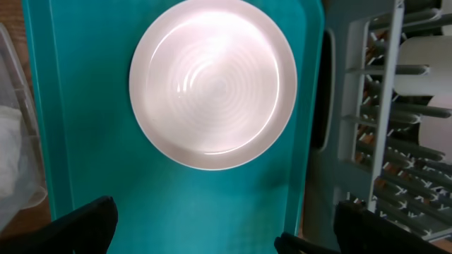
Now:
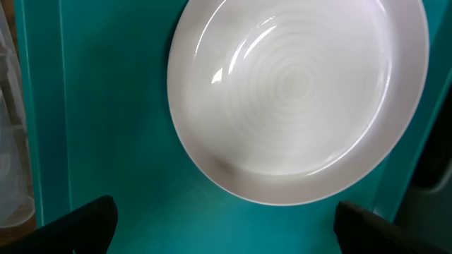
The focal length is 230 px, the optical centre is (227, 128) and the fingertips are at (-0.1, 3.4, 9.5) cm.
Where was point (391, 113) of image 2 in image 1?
[284, 99]
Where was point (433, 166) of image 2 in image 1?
[319, 132]
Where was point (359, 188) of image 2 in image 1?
[280, 154]
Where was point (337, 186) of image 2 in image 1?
[261, 149]
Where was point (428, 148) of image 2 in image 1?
[316, 120]
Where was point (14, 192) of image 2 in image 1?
[31, 183]
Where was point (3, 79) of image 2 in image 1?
[21, 104]
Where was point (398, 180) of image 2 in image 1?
[302, 145]
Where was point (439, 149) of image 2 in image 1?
[320, 120]
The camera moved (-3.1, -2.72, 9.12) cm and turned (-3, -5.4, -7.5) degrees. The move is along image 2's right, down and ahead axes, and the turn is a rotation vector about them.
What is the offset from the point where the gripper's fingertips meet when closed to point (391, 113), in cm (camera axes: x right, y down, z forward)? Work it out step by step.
In image 1: (284, 99)
Lens distortion: small
With the camera's turn undone = (284, 99) rotated by (3, 5.4, 7.5) degrees = (312, 95)
Shift in x = 312 - 391 = -79 px
Pixels from centre = 312 - 227 = 85 px
Depth = (focal length · move right - pixels from centre · move ahead) / shift = (230 · (-3.1) - 85 · 9.12) / (-79) = (-713 - 775.2) / (-79) = -1488.2 / (-79) = 18.8 cm
Right of the camera ≈ 13.6 cm
Down from the camera ≈ -1.2 cm
Offset = (right, down, depth) - fingertips = (13.6, -1.2, 18.8) - (-0.1, 3.4, 9.5) = (13.7, -4.6, 9.3) cm
Would the fingertips close on that exact spot? no
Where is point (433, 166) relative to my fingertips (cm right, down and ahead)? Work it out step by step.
In image 1: (319, 132)
Lens distortion: small
With the camera's turn undone = (319, 132) rotated by (3, 5.4, 7.5) degrees = (344, 134)
Shift in x = 344 - 433 = -89 px
Pixels from centre = 344 - 227 = 117 px
Depth = (focal length · move right - pixels from centre · move ahead) / shift = (230 · (-3.1) - 117 · 9.12) / (-89) = (-713 - 1067.04) / (-89) = -1780.04 / (-89) = 20.0 cm
Right of the camera ≈ 18.2 cm
Down from the camera ≈ 3.4 cm
Offset = (right, down, depth) - fingertips = (18.2, 3.4, 20.0) - (-0.1, 3.4, 9.5) = (18.3, 0.0, 10.5) cm
Would the fingertips close on that exact spot? no
